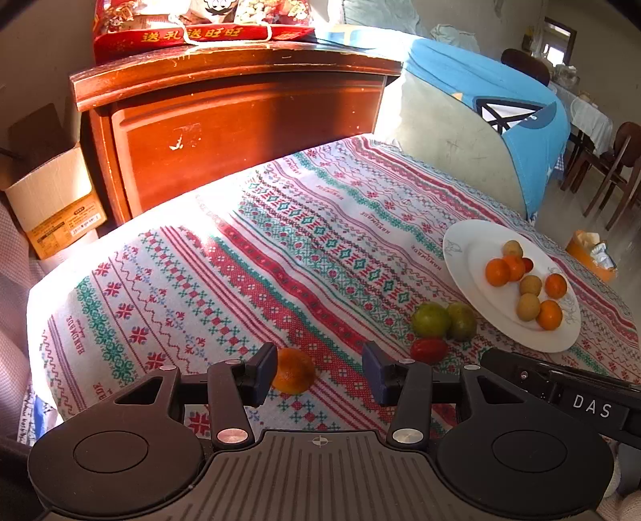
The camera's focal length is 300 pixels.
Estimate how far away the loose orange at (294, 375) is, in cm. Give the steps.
Physical size ≈ 2.9 cm
Edges: (291, 395), (299, 349)
Apparent size = sqrt((299 - 291)^2 + (395 - 349)^2) = 47 px
Distance = focal length * physical size / apparent size = 300 * 2.9 / 47 = 18.5 cm
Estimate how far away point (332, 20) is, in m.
0.518
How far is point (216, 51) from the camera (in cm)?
20.5
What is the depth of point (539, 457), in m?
0.043
